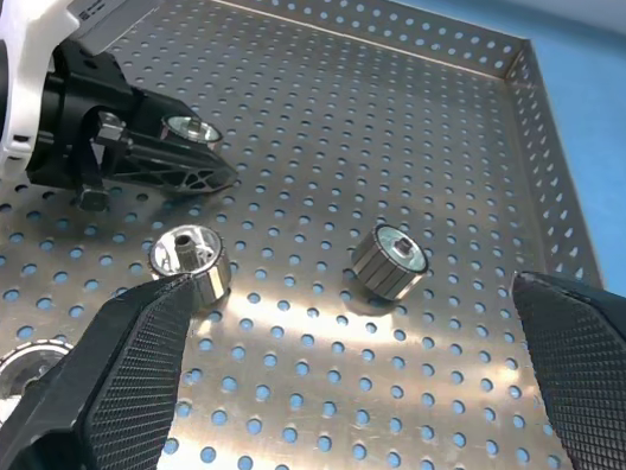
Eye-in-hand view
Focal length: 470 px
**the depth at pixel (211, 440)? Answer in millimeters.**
roughly 209 mm

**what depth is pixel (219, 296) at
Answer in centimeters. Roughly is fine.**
roughly 24 cm

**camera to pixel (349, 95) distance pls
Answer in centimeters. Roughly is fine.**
roughly 41 cm

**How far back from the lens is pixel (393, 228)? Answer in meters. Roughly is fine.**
roughly 0.27 m

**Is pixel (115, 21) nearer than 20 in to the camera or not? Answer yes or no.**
yes

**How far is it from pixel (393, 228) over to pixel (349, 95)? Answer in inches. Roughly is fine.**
roughly 7 in

